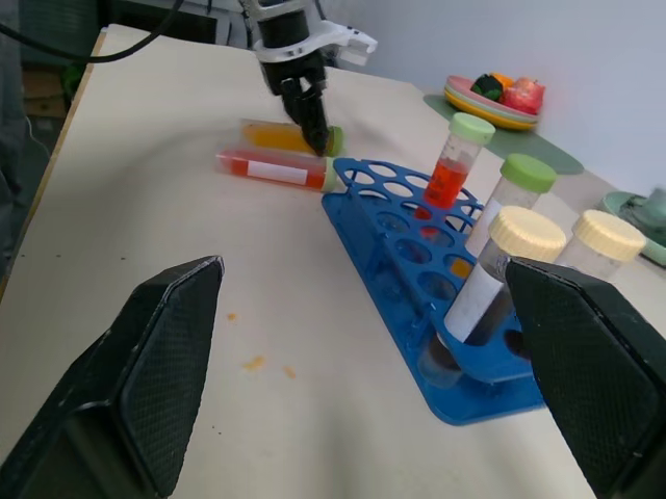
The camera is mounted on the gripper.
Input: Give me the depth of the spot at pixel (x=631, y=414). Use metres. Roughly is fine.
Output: That's 0.06 m.
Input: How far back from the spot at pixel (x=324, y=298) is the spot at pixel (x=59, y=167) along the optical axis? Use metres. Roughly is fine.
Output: By about 0.05 m.
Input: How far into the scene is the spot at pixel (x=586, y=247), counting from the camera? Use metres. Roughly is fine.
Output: I'd estimate 0.23 m.
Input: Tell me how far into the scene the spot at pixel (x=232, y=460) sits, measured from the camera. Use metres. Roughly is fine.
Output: Depth: 0.19 m.
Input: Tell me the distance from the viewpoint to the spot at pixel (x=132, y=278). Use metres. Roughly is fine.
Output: It's about 0.26 m away.
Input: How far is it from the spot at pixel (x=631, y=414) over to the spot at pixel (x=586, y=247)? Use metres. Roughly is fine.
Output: It comes to 0.20 m.
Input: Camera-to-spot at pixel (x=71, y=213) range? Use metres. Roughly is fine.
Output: Its depth is about 0.30 m.
